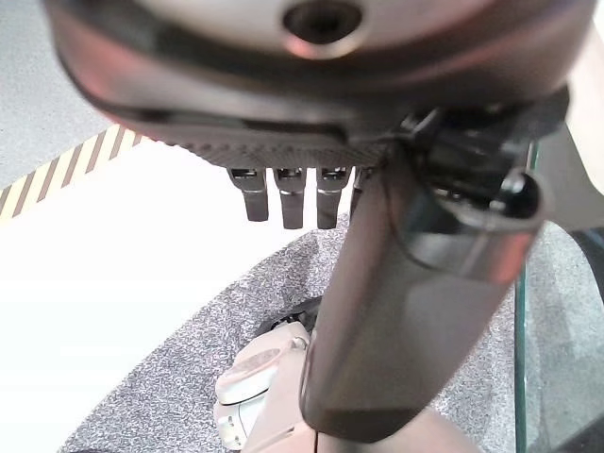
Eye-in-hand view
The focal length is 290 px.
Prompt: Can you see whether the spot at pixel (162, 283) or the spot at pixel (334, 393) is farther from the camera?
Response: The spot at pixel (162, 283)

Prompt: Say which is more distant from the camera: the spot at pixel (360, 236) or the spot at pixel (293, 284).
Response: The spot at pixel (293, 284)

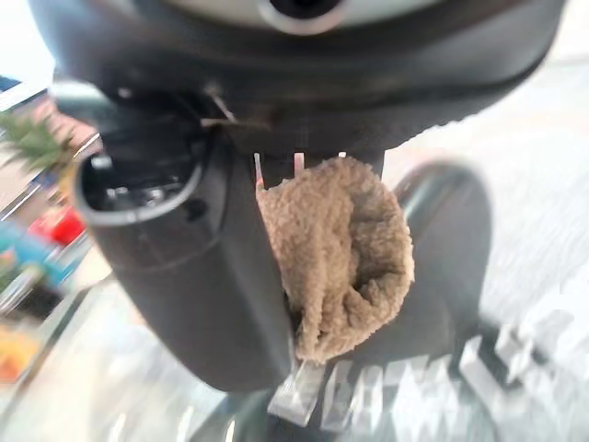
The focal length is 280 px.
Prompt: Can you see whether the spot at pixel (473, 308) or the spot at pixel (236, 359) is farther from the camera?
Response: The spot at pixel (473, 308)

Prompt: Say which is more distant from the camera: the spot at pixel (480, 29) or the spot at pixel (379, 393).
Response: The spot at pixel (379, 393)

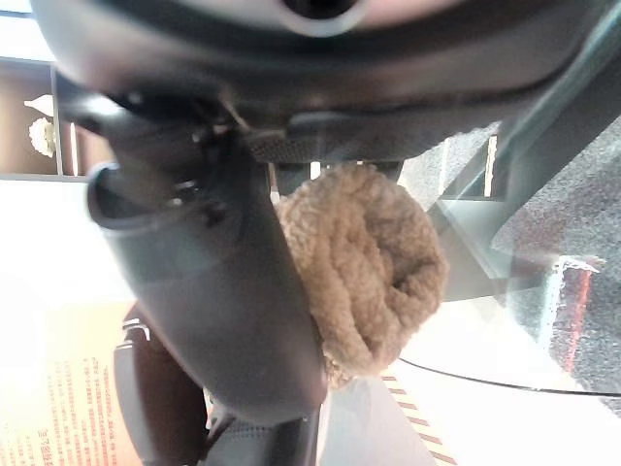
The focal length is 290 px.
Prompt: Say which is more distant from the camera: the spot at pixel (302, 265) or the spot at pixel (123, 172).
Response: The spot at pixel (302, 265)

